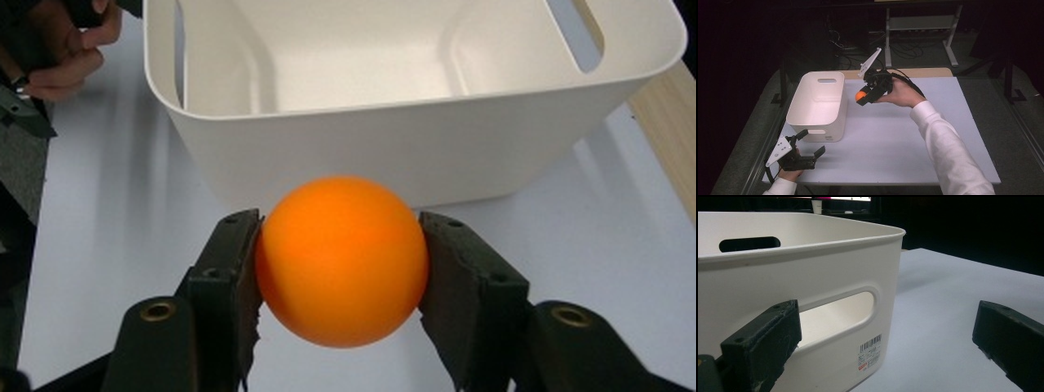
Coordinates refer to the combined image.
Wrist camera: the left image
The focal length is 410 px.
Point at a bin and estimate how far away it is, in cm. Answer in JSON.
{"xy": [407, 91], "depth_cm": 36.5}
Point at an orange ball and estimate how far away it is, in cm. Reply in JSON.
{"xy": [339, 261], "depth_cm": 8.0}
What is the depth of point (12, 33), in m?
0.267
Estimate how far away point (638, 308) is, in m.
0.289
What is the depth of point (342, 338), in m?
0.084
